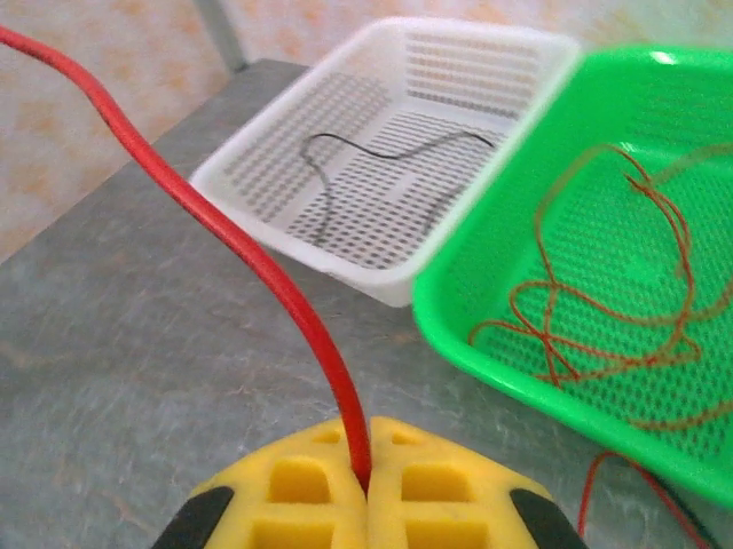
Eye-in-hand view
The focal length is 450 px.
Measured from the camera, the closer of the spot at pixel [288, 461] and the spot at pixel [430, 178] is the spot at pixel [288, 461].
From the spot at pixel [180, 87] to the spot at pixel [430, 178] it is fifty-four centimetres.
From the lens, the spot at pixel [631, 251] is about thirty-nine centimetres away.
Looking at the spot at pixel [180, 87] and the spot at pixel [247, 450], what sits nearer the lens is the spot at pixel [247, 450].
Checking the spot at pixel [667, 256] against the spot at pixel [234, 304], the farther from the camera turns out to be the spot at pixel [234, 304].
